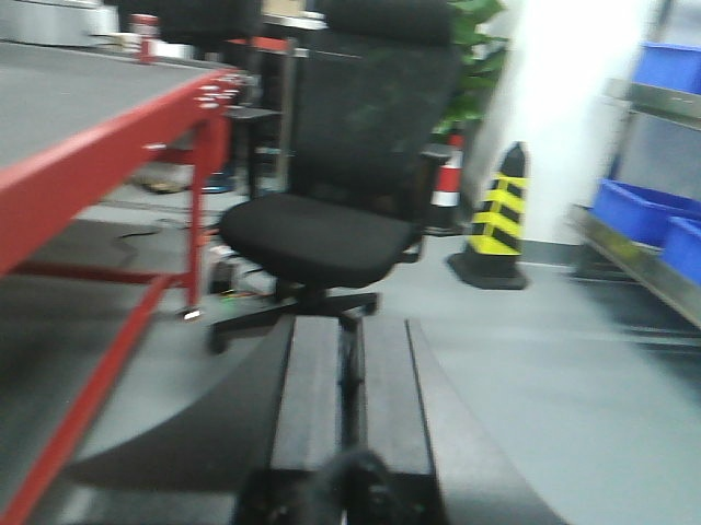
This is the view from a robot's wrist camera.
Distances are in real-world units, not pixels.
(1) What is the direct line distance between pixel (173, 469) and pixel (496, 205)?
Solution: 2.28 meters
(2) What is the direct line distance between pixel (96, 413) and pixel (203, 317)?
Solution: 0.49 meters
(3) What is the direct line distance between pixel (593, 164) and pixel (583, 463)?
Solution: 1.46 meters
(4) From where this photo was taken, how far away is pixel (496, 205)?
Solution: 2.24 meters
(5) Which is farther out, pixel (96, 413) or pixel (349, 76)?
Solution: pixel (349, 76)
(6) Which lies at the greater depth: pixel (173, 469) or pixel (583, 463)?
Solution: pixel (583, 463)
